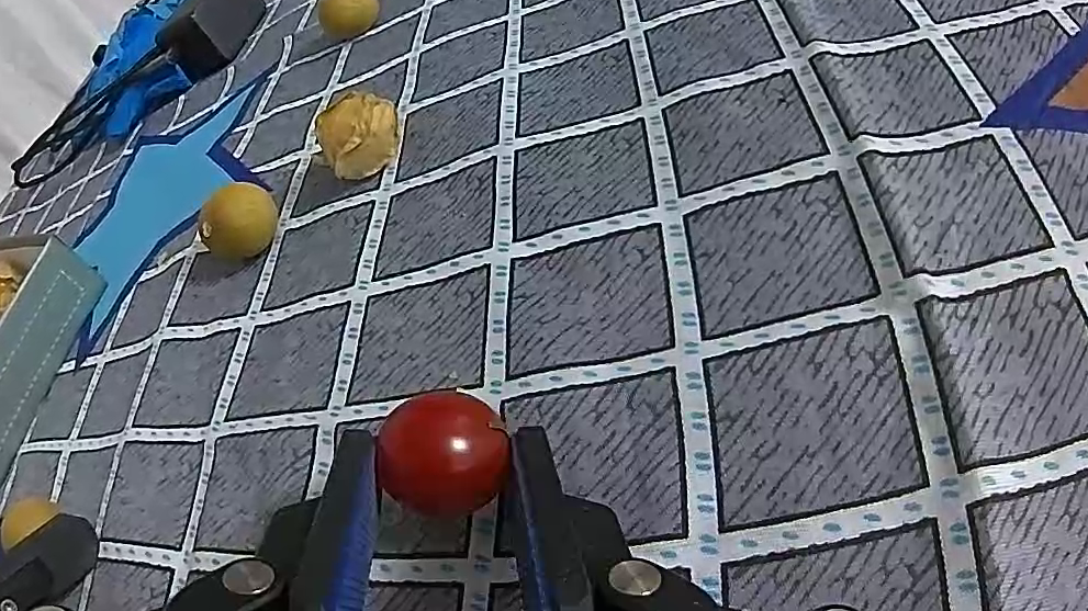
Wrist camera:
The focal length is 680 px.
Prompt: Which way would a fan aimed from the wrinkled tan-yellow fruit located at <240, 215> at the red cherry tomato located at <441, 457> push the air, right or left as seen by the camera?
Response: Right

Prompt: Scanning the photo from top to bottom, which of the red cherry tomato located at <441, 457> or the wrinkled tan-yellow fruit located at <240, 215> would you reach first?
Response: The wrinkled tan-yellow fruit

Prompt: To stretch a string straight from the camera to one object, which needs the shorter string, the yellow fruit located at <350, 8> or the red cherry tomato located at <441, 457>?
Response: The red cherry tomato

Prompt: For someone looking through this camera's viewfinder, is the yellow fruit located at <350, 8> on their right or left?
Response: Left

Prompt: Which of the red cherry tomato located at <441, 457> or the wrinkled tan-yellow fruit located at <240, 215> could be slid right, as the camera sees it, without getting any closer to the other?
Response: The red cherry tomato

